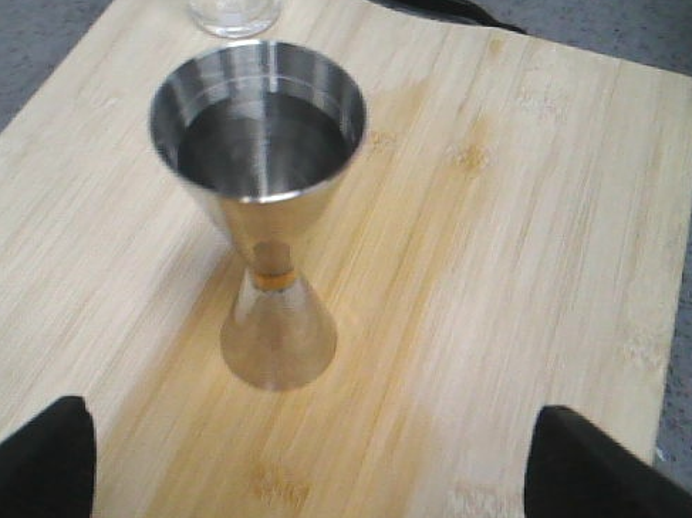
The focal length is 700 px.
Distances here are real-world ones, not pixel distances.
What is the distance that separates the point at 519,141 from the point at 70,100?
0.199 m

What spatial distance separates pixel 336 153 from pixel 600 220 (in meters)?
0.161

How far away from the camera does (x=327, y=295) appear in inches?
10.38

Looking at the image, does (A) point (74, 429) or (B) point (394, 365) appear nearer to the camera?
(A) point (74, 429)

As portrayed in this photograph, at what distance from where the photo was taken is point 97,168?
29.0 cm

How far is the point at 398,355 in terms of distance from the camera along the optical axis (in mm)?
252

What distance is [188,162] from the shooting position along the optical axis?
0.162 meters

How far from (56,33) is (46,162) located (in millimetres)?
103

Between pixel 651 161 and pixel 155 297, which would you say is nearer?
pixel 155 297

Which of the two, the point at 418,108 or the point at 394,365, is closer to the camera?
the point at 394,365

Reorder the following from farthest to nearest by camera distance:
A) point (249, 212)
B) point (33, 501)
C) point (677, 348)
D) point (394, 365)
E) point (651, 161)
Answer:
point (651, 161) → point (677, 348) → point (394, 365) → point (249, 212) → point (33, 501)

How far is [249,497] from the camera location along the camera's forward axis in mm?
222

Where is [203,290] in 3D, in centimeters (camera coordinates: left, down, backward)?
(5.4, 1.2, -26.2)

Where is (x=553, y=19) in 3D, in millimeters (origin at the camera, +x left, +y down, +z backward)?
(-110, -127, -377)

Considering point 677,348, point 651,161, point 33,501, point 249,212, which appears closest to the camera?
point 33,501

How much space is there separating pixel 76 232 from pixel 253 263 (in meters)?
0.118

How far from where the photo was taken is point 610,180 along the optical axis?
0.296m

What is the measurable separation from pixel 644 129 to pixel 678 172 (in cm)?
2.5

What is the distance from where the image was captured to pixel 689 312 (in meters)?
0.284

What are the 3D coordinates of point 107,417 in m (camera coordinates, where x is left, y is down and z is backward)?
(0.080, 0.053, -0.233)

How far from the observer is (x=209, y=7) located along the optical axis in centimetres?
33.3

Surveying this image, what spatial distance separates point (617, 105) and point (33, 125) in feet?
0.845

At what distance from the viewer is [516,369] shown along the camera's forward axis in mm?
252
